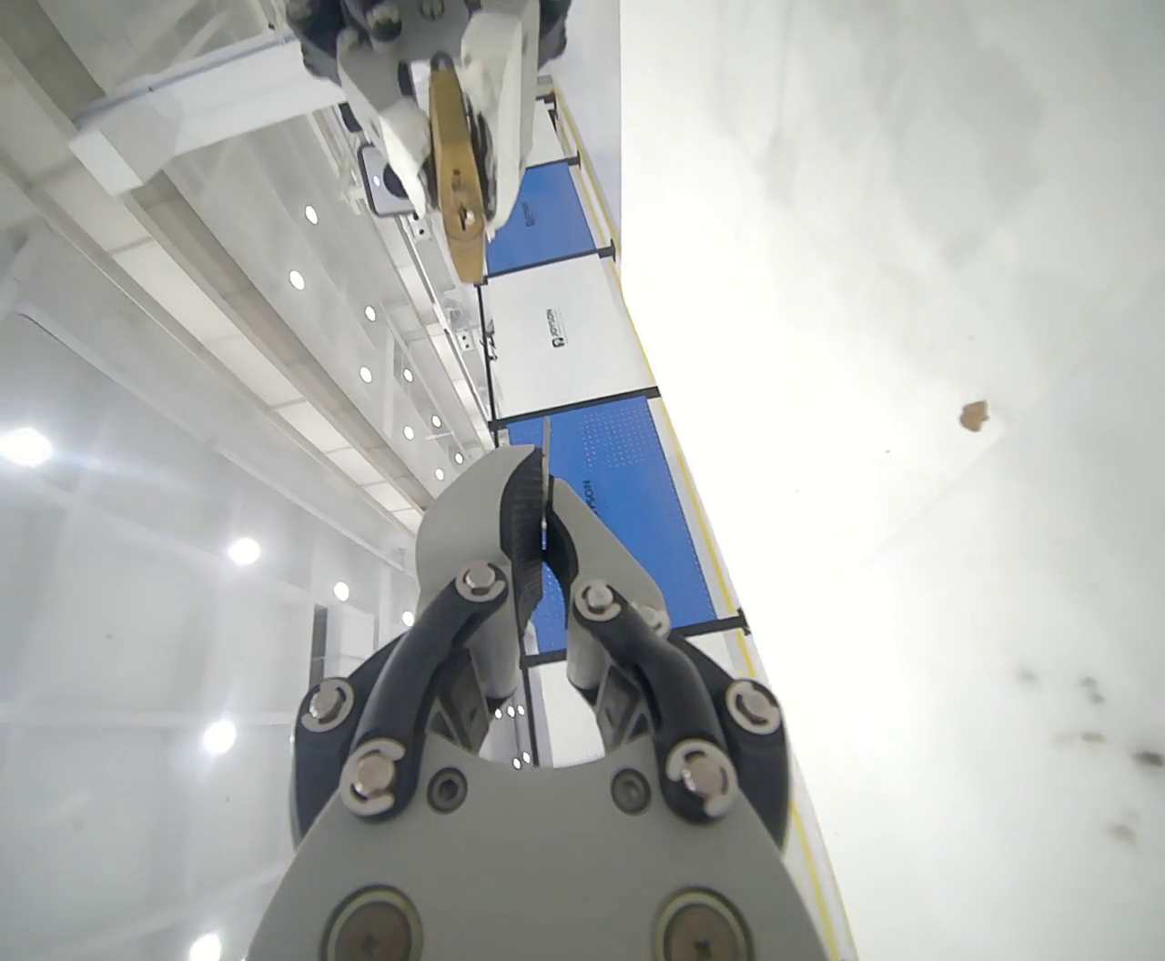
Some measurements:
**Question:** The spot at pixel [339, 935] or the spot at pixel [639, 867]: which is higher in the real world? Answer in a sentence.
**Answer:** The one that's higher is the spot at pixel [339, 935].

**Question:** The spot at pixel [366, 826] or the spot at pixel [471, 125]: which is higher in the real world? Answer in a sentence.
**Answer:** Of the spot at pixel [366, 826] and the spot at pixel [471, 125], the spot at pixel [366, 826] is higher.

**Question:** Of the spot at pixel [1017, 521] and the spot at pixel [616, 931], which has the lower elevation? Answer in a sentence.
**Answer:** The one that's lower is the spot at pixel [1017, 521].

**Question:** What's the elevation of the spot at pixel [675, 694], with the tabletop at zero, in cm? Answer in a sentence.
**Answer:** Relative to the tabletop, the height of the spot at pixel [675, 694] is 15.6 centimeters.

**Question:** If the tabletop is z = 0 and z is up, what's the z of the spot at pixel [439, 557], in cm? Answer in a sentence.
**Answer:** The spot at pixel [439, 557] is 19.8 centimeters above the tabletop.

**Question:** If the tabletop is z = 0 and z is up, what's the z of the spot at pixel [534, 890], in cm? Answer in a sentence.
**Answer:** The spot at pixel [534, 890] is 18.1 centimeters above the tabletop.

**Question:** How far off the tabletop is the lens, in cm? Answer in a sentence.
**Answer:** The camera is 16.8 centimeters above the tabletop.

